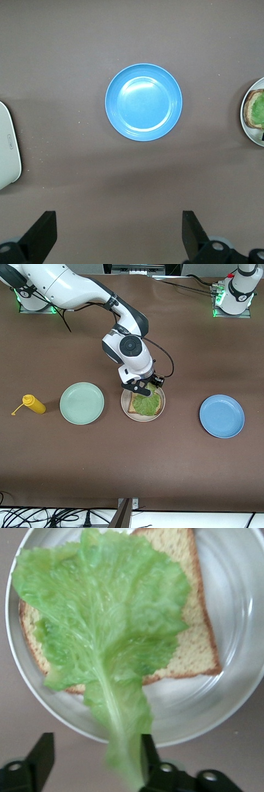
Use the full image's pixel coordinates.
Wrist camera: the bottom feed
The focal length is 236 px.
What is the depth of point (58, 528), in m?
0.180
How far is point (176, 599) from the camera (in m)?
0.151
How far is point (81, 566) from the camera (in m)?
0.154
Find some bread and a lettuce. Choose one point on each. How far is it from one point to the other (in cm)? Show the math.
Bread: at (185, 634), depth ≈ 17.1 cm
Lettuce: at (100, 622), depth ≈ 15.1 cm
Gap in the image plane ≈ 6.1 cm
Depth gap = 17.1 - 15.1 = 2.0 cm
Distance = √(gap in the image plane² + depth gap²) = √(6.1² + 2.0²) = 6.4 cm
